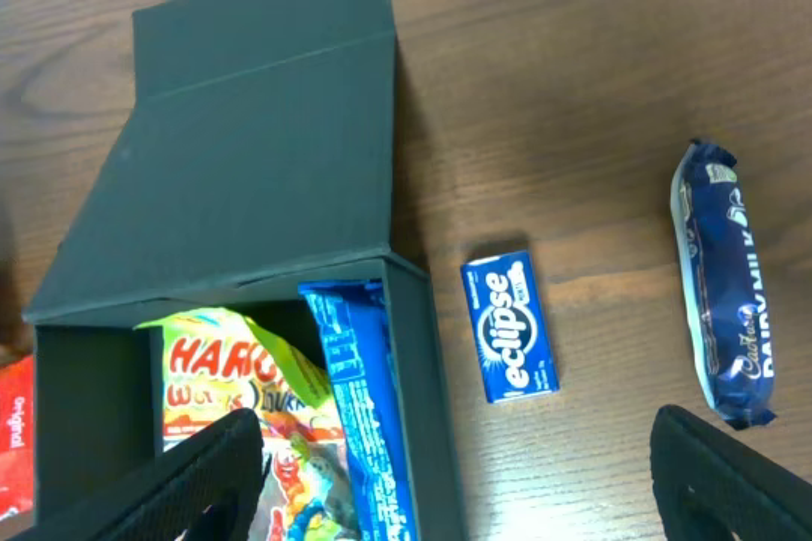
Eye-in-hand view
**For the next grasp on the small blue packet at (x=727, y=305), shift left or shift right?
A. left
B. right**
B

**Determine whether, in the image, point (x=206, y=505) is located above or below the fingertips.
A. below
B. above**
A

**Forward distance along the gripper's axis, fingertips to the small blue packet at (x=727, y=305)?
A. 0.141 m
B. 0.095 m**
A

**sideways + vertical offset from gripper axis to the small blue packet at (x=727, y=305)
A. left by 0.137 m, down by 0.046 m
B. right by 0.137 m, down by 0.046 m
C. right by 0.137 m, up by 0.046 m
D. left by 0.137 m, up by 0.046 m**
B

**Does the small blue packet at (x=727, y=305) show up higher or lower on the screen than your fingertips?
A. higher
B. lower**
A

